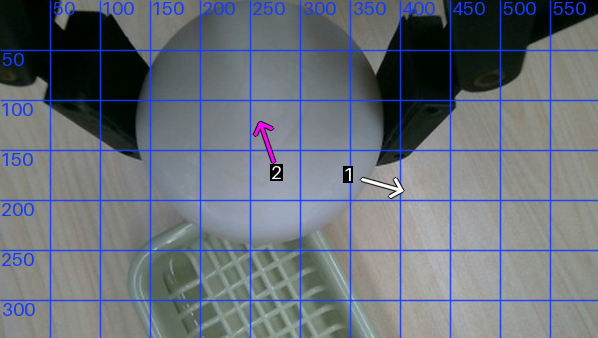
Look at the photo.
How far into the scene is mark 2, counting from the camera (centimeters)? About 6.9 cm.
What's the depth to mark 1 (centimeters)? About 16.5 cm.
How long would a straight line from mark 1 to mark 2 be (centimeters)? About 11.8 cm.
